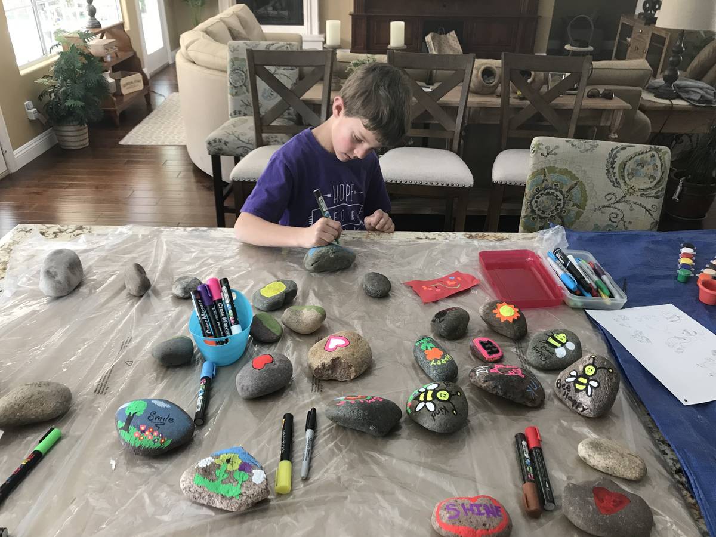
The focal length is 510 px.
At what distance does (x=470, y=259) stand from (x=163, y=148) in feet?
11.0

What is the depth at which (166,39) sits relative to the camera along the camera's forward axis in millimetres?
6473

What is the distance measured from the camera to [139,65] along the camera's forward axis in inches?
199

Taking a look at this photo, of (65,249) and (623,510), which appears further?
(65,249)

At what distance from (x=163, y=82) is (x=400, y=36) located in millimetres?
3556

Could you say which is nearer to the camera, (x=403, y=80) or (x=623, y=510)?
(x=623, y=510)

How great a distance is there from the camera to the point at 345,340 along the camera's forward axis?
868mm

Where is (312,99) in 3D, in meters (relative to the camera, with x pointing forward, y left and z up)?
(2.61, 0.23, 0.85)

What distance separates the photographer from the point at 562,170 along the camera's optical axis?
147 cm

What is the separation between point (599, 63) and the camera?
278 cm

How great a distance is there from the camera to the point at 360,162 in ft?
4.55

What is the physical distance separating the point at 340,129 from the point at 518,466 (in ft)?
2.59

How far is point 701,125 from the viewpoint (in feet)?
10.4

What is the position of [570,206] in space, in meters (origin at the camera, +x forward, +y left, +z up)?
(1.48, -0.61, 0.18)

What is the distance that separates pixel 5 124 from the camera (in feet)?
10.9

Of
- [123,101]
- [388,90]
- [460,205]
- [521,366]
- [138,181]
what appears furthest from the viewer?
[123,101]

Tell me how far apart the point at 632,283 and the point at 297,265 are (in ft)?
2.45

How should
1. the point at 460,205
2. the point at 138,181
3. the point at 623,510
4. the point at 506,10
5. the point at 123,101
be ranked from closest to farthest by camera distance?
the point at 623,510, the point at 460,205, the point at 138,181, the point at 123,101, the point at 506,10

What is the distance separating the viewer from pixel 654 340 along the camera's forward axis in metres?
0.97

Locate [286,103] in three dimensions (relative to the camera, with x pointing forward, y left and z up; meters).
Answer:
(2.45, 0.34, 0.79)

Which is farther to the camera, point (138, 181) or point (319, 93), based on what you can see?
point (138, 181)

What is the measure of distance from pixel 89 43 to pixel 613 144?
14.3 feet

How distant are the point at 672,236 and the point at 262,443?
1.17 meters
